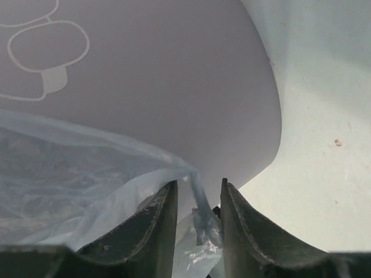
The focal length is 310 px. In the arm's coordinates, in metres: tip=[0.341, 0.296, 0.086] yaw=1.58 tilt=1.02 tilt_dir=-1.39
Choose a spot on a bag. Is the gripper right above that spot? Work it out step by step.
Bag: at (24, 172)
Going straight down, the gripper lands at: (316, 118)
Gap right in the picture ≈ -0.033 m
Gap up in the picture ≈ 0.025 m, ignoring height (the point only appears below the landing spot because of the viewpoint)
Picture right, in the arm's axes = (cos(yaw), sin(yaw)) = (cos(1.58), sin(1.58)) = (-0.009, 1.000)
Picture up, in the arm's axes = (-sin(yaw), cos(yaw)) = (-1.000, -0.009)
Move = gap right × picture right + gap up × picture up = -0.033 × (-0.009, 1.000) + 0.025 × (-1.000, -0.009) = (-0.025, -0.033) m
New position = tip + move = (0.341, 0.296) + (-0.025, -0.033) = (0.316, 0.263) m
Length of the move = √((-0.025)² + (-0.033)²) = 0.041 m
Lined up (within 0.02 m)? 0.041 ≥ 0.02, so no
